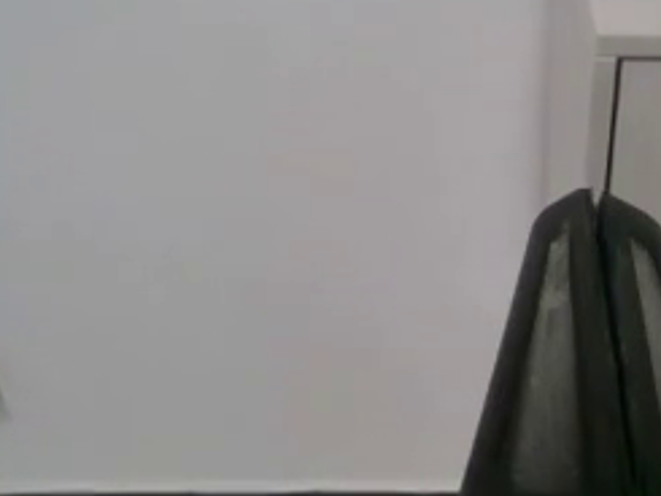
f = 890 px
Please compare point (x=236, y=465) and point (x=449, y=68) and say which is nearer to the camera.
point (x=449, y=68)
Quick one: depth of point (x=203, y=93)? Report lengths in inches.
25.0
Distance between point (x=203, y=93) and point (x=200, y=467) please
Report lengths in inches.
16.6
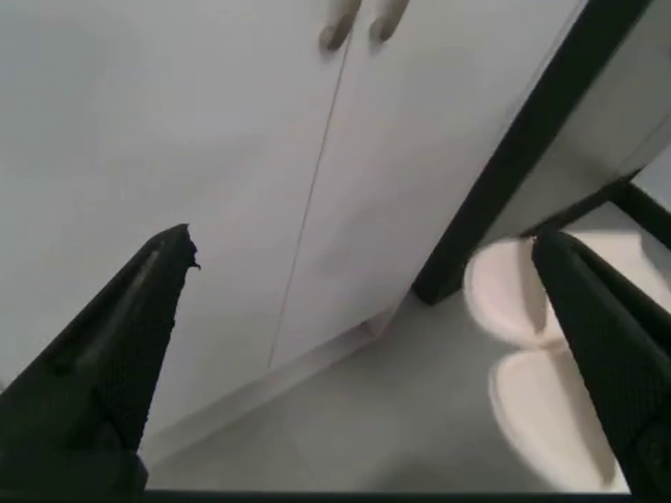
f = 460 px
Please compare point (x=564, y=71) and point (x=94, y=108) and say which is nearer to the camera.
point (x=94, y=108)
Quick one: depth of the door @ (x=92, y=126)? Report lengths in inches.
9.3
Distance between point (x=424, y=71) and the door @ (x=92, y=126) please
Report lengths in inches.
10.0
